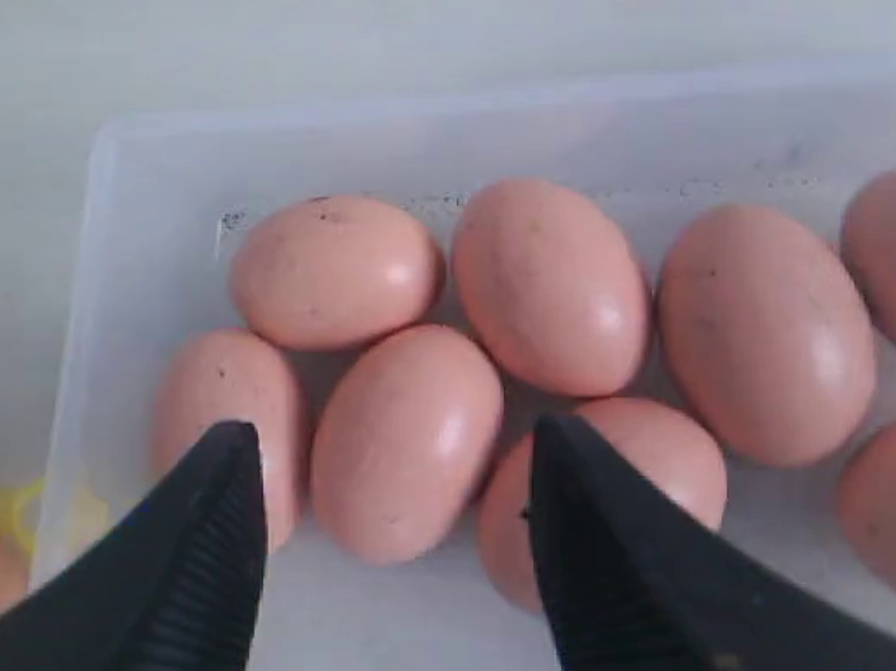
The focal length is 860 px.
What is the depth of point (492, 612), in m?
0.225
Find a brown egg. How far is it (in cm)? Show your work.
Location: (412, 419)
Opposite edges: (342, 546), (465, 336)
Size in the image = √((465 - 342)² + (546 - 336)²) = 243 px
True size ≈ 5.6 cm
Depth = focal length · true size / size in the image = 860 · 5.6 / 243 = 19.8 cm
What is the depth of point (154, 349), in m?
0.249
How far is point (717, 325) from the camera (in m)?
0.185
